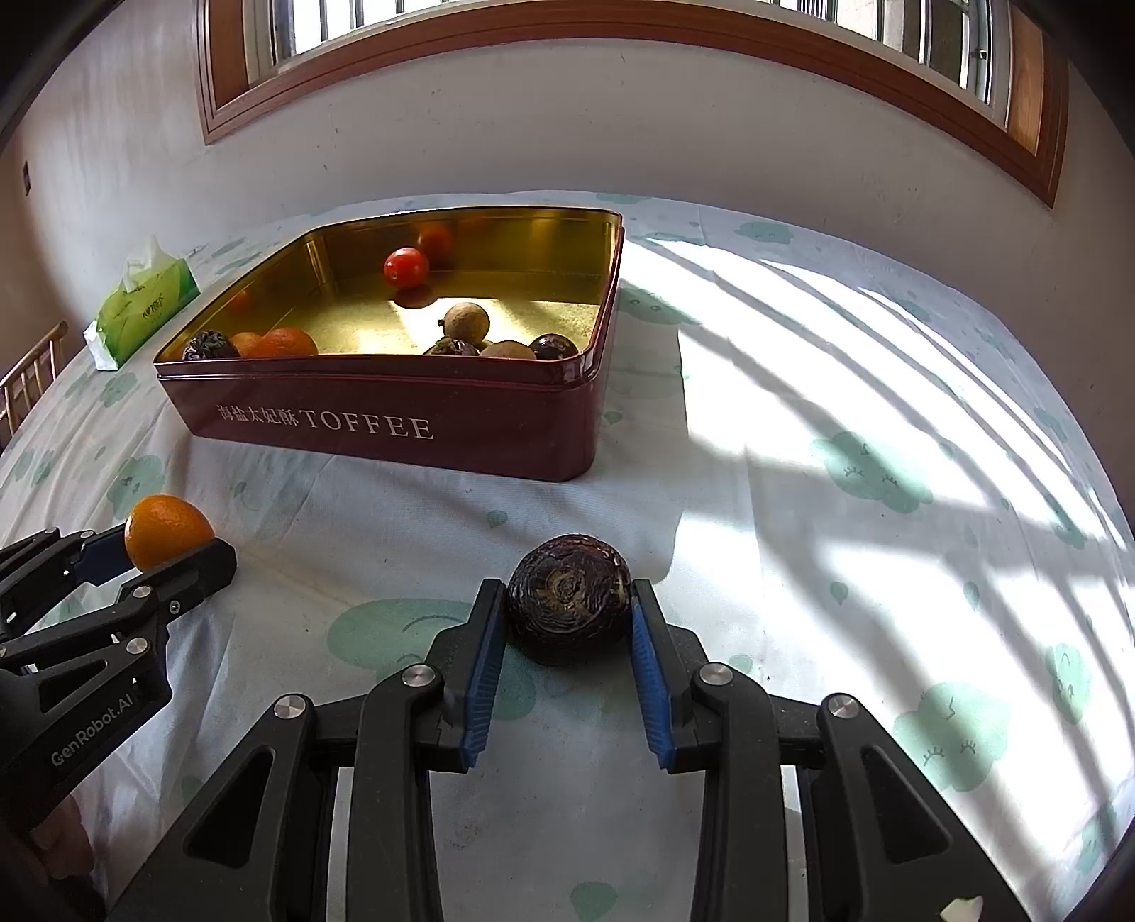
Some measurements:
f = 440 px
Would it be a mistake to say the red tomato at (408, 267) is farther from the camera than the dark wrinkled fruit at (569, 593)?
no

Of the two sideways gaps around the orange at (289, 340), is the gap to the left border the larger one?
no

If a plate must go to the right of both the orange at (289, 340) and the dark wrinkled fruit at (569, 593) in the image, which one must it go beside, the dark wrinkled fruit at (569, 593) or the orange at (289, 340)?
the dark wrinkled fruit

